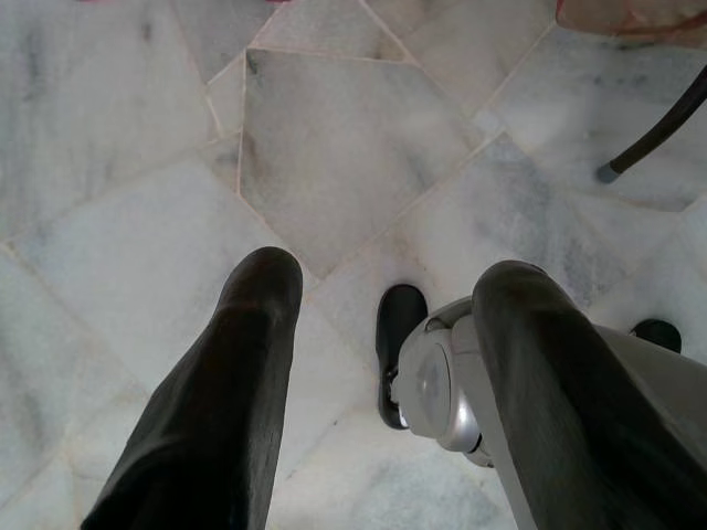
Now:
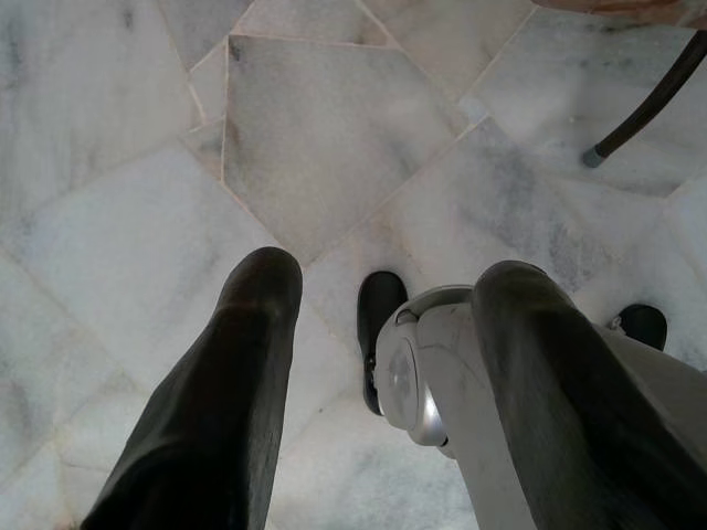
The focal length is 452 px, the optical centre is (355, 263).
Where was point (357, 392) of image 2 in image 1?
[372, 405]
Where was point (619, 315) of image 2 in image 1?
[633, 330]
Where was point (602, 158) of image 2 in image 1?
[617, 174]
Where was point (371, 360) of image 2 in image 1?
[390, 373]
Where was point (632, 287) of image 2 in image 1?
[646, 302]
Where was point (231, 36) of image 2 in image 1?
[249, 50]
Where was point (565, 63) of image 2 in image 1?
[579, 79]
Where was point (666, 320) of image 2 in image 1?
[680, 336]
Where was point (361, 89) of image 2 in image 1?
[378, 104]
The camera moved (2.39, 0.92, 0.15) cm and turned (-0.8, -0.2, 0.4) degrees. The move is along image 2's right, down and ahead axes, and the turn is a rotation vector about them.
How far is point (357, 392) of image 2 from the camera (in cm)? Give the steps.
Match in image 1: (372, 405)
Lens distortion: small
Corrected for the turn = (372, 405) rotated by (0.8, 0.2, -0.4) degrees = (374, 398)
Parallax in x = 374 - 357 = 17 px
Pixels from centre = 374 - 355 = 19 px
Depth = (focal length * move right - pixels from centre * move ahead) / parallax = (452 * 2.39 - 19 * 0.15) / 17 = (1080.28 - 2.85) / 17 = 1077.43 / 17 = 63.4 cm
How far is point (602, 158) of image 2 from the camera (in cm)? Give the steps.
Match in image 1: (617, 174)
Lens distortion: small
Corrected for the turn = (617, 174) rotated by (0.8, 0.2, -0.4) degrees = (619, 165)
Parallax in x = 619 - 602 = 17 px
Pixels from centre = 619 - 355 = 264 px
Depth = (focal length * move right - pixels from centre * move ahead) / parallax = (452 * 2.39 - 264 * 0.15) / 17 = (1080.28 - 39.6) / 17 = 1040.68 / 17 = 61.2 cm
